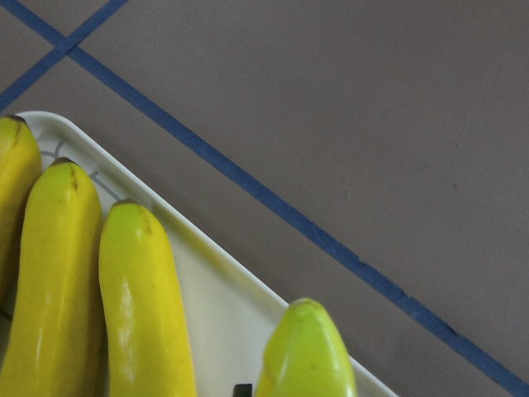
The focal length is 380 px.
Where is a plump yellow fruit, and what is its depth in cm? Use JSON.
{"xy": [150, 351], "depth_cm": 17.4}
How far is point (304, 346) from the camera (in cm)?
13.4
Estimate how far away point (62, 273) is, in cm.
18.2
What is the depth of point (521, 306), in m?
0.225
